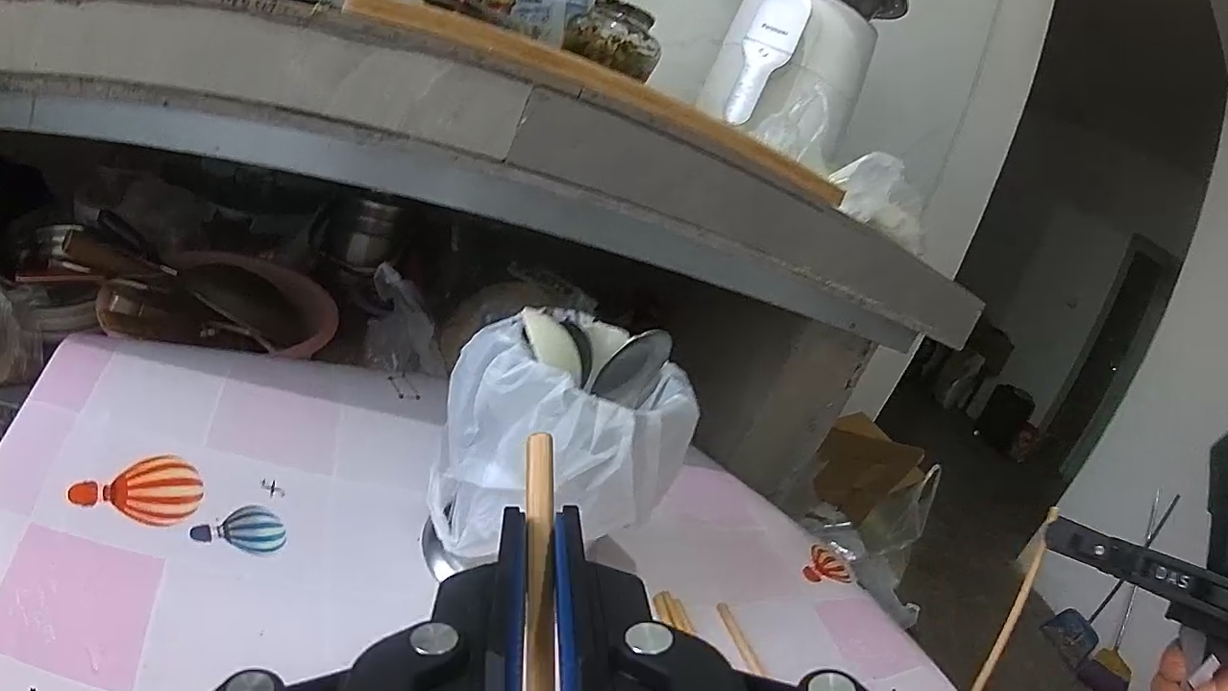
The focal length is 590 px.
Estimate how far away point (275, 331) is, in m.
0.594
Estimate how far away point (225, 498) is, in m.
0.343
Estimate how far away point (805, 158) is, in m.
0.568
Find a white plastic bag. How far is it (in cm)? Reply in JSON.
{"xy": [620, 460], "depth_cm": 28.5}
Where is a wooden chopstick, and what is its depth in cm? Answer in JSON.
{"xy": [539, 448], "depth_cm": 14.1}
